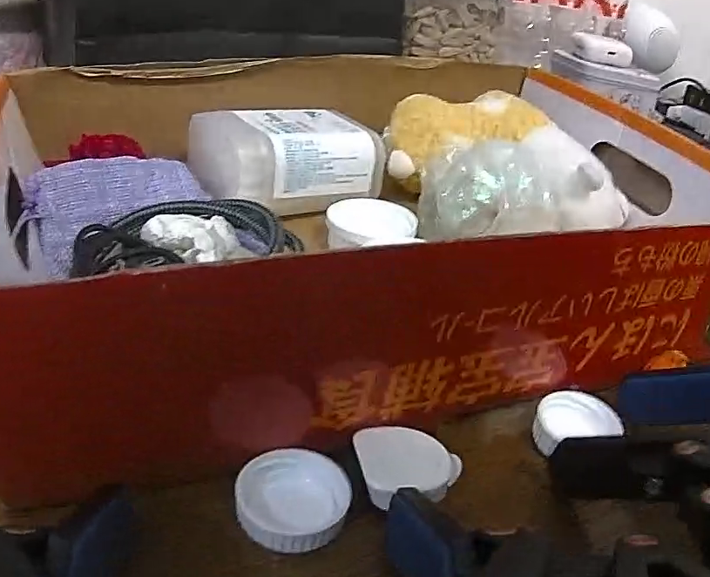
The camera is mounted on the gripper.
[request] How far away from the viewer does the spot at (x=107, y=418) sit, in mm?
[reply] I'd say 144mm.
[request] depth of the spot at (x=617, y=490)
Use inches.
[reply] It's roughly 6.3in from the lens.
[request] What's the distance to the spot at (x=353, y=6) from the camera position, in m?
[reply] Roughly 0.483m from the viewpoint.
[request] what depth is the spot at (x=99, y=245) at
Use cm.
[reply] That's 22.9cm.
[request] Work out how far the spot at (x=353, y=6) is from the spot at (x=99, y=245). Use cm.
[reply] Estimated: 34.2cm.
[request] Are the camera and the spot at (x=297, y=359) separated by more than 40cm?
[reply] Nope.
